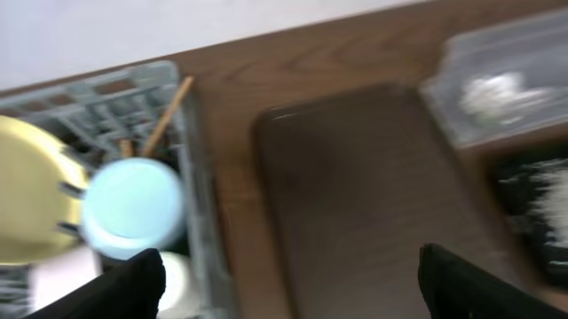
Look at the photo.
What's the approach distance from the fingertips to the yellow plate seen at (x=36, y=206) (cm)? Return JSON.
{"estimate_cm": 23.1}
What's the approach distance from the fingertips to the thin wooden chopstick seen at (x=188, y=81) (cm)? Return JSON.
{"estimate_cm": 32.0}
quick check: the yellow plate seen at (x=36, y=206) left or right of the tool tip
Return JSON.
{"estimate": "left"}
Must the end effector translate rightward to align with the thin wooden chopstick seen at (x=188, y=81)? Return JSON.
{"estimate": false}
